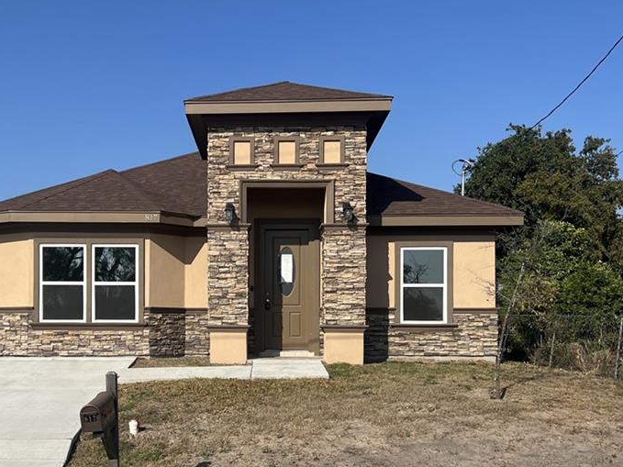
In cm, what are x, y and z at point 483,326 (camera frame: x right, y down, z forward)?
(349, 190, 1437)

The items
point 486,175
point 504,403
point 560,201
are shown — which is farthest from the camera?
point 486,175

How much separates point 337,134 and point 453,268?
377cm

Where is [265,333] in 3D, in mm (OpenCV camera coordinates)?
(-959, 2082, 14250)

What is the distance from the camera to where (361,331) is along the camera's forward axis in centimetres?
1309

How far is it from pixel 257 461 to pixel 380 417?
2.16 metres

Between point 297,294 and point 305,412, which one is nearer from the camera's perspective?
point 305,412

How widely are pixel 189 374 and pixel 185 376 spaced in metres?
0.16

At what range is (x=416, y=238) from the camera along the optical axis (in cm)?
1449

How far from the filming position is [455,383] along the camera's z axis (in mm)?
11209

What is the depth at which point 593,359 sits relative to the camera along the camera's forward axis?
13.0m

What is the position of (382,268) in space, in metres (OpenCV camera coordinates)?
(1.45, 0.72, 14.39)

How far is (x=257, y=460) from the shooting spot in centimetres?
722

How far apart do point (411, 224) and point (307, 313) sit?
111 inches

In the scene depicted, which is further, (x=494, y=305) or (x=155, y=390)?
(x=494, y=305)

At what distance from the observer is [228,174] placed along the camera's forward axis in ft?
43.4

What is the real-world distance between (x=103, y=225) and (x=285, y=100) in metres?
4.46

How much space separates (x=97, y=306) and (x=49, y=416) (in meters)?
4.75

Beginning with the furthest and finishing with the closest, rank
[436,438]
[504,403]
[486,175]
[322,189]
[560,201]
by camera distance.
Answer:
[486,175] > [560,201] > [322,189] > [504,403] > [436,438]

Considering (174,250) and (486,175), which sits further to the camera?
(486,175)

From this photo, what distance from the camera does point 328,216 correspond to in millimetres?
13256

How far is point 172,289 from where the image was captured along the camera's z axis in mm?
14059

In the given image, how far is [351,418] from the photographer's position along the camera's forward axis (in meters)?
8.73
